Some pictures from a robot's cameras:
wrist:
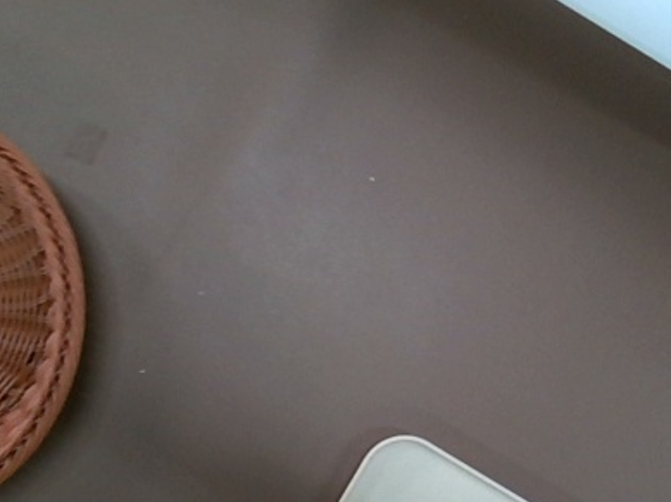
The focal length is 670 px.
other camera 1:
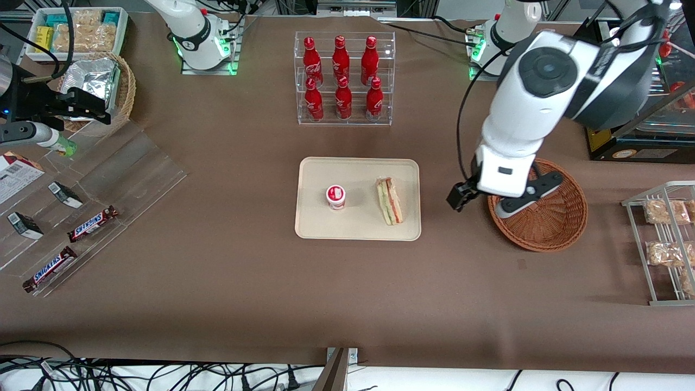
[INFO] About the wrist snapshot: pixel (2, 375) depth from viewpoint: 468 mm.
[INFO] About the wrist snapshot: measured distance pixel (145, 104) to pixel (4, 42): 117 mm.
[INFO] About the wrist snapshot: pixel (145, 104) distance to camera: 514 mm.
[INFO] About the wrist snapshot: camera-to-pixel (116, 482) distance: 475 mm.
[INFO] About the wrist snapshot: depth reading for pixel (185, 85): 517 mm.
